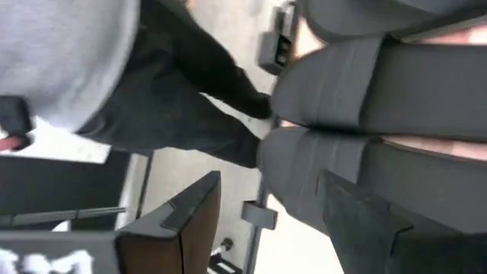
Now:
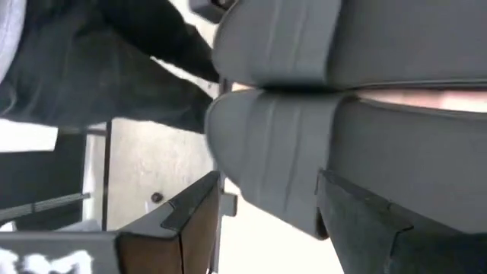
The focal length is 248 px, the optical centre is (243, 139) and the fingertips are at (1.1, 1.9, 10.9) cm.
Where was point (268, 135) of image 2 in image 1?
[311, 163]
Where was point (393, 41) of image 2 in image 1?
[412, 101]
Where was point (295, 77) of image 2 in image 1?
[335, 120]
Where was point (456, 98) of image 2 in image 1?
[463, 148]
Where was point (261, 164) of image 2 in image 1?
[303, 185]
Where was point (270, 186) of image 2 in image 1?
[310, 202]
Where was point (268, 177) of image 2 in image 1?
[309, 195]
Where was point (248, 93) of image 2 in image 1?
[297, 130]
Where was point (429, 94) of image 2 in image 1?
[441, 143]
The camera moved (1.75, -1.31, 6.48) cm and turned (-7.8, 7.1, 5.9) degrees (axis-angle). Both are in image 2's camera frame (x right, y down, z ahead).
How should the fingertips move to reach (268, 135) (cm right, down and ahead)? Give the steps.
In image 1: (311, 163)
Lens distortion: small
Without the rotation = (311, 163) rotated by (7.8, -7.1, -5.9) degrees = (279, 124)
Parallax in x = 279 − 268 = 11 px
Pixels from centre = 279 − 243 = 36 px
Depth = (focal length × move right − pixels from centre × move ahead) ÷ parallax = (248 × 1.75 − 36 × 6.48) ÷ 11 = (434 − 233.28) ÷ 11 = 200.72 ÷ 11 = 18.2 cm
Right of the camera = (x − centre x) × depth ÷ focal length = (268 − 243) × 18.2 ÷ 248 = 1.8 cm
Down from the camera = (y − centre y) × depth ÷ focal length = (135 − 139) × 18.2 ÷ 248 = -0.3 cm
From the fingertips = (right, down, depth) − fingertips = (1.8, -0.3, 18.2) − (1.1, 1.9, 10.9) = (0.7, -2.2, 7.3) cm
Between the fingers? no
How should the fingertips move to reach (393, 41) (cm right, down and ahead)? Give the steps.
In image 1: (412, 101)
Lens distortion: small
Without the rotation = (412, 101) rotated by (7.8, -7.1, -5.9) degrees = (369, 54)
Parallax in x = 369 − 393 = -24 px
Pixels from centre = 369 − 243 = 126 px
Depth = (focal length × move right − pixels from centre × move ahead) ÷ parallax = (248 × 1.75 − 126 × 6.48) ÷ (-24) = (434 − 816.48) ÷ (-24) = -382.48 ÷ (-24) = 15.9 cm
Right of the camera = (x − centre x) × depth ÷ focal length = (393 − 243) × 15.9 ÷ 248 = 9.6 cm
Down from the camera = (y − centre y) × depth ÷ focal length = (41 − 139) × 15.9 ÷ 248 = -6.3 cm
From the fingertips = (right, down, depth) − fingertips = (9.6, -6.3, 15.9) − (1.1, 1.9, 10.9) = (8.5, -8.2, 5.0) cm
Between the fingers? no
